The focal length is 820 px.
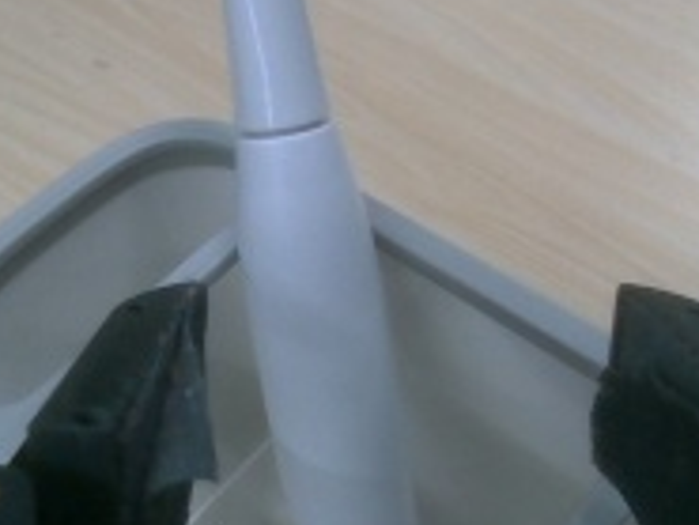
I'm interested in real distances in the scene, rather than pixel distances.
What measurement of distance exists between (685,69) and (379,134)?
4.80 inches

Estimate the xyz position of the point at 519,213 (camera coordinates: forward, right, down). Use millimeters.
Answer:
(286, 59, -17)

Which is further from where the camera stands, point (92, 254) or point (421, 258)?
point (92, 254)

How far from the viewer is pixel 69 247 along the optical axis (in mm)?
158

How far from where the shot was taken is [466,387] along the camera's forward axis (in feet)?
0.508

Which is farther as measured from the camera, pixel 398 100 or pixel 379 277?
pixel 398 100

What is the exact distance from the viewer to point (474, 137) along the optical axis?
30.8 centimetres

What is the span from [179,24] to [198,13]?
0.034 ft

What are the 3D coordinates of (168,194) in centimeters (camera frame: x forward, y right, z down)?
(16.7, -3.7, -1.4)

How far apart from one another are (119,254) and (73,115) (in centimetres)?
18.4

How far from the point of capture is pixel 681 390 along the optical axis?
8.2 centimetres

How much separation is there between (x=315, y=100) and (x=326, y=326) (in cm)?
3.6

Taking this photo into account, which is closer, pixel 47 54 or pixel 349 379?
pixel 349 379

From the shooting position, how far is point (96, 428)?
6.9 cm

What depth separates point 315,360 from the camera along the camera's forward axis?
134 millimetres

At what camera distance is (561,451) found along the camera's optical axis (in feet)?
0.486

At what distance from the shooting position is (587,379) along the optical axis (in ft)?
0.437

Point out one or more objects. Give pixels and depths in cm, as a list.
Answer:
- holder (24, 288): 15.2 cm
- toothbrush (307, 270): 12.9 cm
